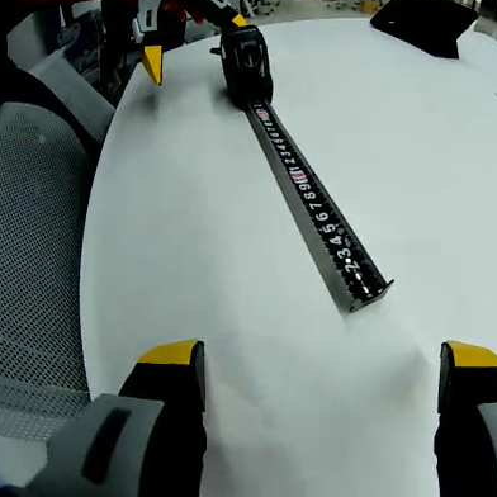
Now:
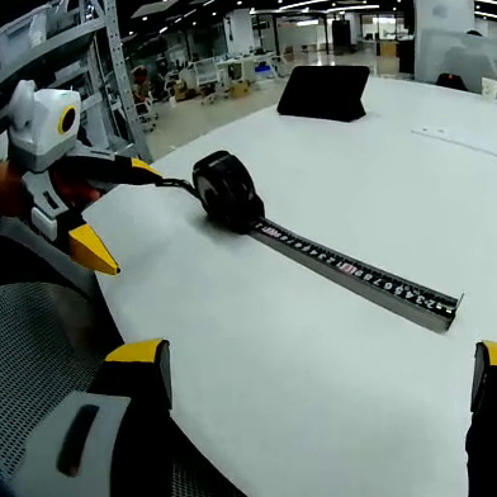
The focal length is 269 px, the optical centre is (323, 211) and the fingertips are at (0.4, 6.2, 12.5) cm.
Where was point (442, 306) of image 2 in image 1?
[362, 279]
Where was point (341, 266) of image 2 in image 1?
[294, 172]
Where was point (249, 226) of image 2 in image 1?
[248, 102]
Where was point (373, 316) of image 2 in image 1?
[287, 238]
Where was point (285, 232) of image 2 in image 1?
[275, 120]
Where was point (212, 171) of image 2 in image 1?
[230, 37]
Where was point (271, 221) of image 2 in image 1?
[272, 107]
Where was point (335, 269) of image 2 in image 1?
[287, 171]
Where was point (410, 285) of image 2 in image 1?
[345, 230]
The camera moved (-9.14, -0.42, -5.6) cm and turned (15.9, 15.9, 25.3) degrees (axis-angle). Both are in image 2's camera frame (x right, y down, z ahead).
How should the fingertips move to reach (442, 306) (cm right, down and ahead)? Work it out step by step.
In image 1: (362, 279)
Lens distortion: too large to triangulate
Estimated depth ≈ 19.5 cm
Right of the camera ≈ 9.8 cm
Down from the camera ≈ 7.9 cm
From the fingertips = (right, down, depth) - fingertips = (9.8, 7.9, 19.5) - (0.4, 6.2, 12.5) = (9.4, 1.7, 7.0) cm
Between the fingers? no
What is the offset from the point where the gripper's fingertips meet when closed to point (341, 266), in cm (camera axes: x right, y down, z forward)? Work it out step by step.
In image 1: (294, 172)
Lens distortion: small
Corrected for the turn = (294, 172) rotated by (-15.9, -15.9, -25.3) degrees = (217, 280)
Disparity in x = 217 - 341 = -124 px
Pixels from centre = 217 - 323 = -106 px
Depth = (focal length × move right - pixels from centre × move ahead) / disparity = (269 × (-9.14) - (-106) × (-5.6)) / (-124) = (-2458.66 - 593.6) / (-124) = -3052.26 / (-124) = 24.6 cm
Right of the camera ≈ 1.7 cm
Down from the camera ≈ 5.2 cm
From the fingertips = (right, down, depth) - fingertips = (1.7, 5.2, 24.6) - (0.4, 6.2, 12.5) = (1.3, -1.0, 12.1) cm
Between the fingers? no
